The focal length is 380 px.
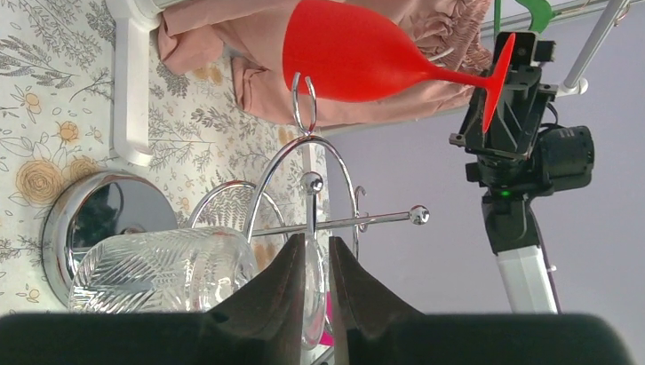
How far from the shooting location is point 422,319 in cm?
3.3

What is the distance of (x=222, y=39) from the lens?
1.779 ft

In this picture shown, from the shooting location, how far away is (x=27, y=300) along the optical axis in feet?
0.985

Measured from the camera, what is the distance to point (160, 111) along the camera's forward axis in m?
0.467

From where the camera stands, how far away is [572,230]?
0.856 metres

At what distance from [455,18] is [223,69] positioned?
0.351m

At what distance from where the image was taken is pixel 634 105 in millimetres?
832

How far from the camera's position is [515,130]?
370 millimetres

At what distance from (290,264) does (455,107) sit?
2.268 feet

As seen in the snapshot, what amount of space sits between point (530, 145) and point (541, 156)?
0.079m

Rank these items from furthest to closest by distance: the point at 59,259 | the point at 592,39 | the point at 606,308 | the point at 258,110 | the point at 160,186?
the point at 606,308 > the point at 258,110 > the point at 592,39 > the point at 160,186 > the point at 59,259

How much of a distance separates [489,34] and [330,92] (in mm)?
369

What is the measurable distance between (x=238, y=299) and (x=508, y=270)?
1.622 feet

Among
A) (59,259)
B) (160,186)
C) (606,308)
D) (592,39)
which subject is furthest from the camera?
(606,308)

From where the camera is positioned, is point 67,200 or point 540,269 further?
point 540,269

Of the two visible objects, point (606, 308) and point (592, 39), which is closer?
point (592, 39)

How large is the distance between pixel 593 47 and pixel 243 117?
54.5 centimetres

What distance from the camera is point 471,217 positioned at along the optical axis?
36.94 inches

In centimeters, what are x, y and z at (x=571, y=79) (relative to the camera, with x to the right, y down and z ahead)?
(43.2, -17.8, 65.8)

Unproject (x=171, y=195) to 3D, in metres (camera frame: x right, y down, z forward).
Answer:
(-0.185, 0.017, 0.465)

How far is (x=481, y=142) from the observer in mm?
377

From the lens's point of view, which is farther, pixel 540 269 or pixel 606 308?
pixel 606 308

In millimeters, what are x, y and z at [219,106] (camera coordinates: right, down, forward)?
(-157, -117, 587)
